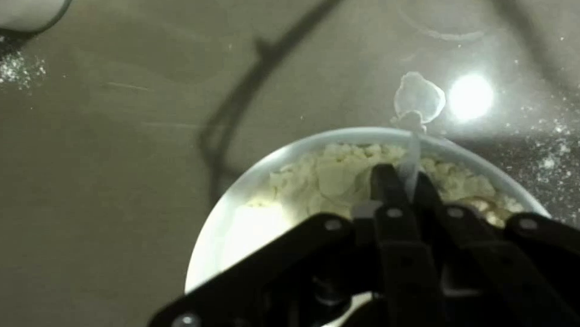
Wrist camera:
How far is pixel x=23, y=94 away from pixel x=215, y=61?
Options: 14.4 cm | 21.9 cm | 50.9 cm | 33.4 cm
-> 14.4 cm
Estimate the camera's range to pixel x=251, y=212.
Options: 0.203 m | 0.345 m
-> 0.203 m
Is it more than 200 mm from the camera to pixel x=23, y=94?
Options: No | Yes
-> Yes
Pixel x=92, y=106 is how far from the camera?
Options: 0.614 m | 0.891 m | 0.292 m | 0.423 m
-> 0.292 m
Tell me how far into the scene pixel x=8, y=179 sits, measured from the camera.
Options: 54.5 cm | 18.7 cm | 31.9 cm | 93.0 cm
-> 31.9 cm
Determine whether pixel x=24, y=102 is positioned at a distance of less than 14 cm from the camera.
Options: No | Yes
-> No
